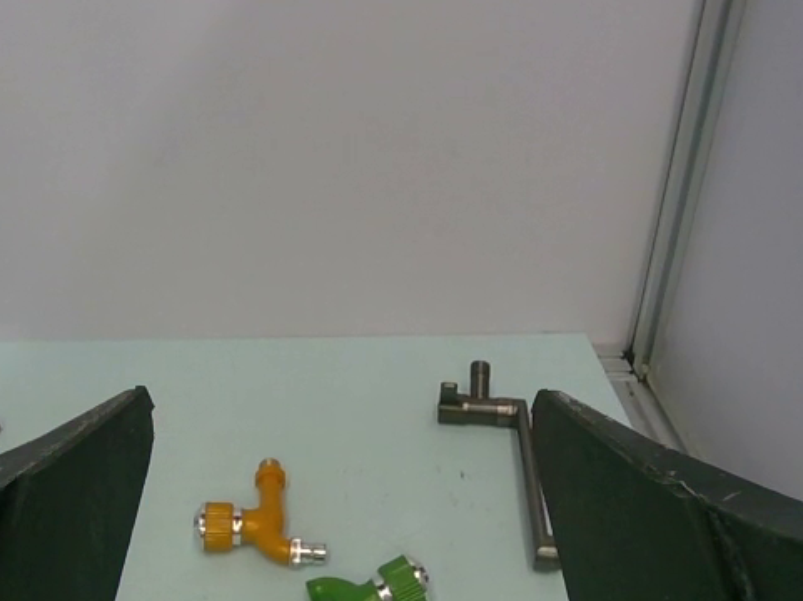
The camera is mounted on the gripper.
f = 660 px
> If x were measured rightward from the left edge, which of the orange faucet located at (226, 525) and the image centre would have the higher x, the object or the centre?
the centre
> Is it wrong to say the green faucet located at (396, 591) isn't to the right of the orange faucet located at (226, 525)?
yes
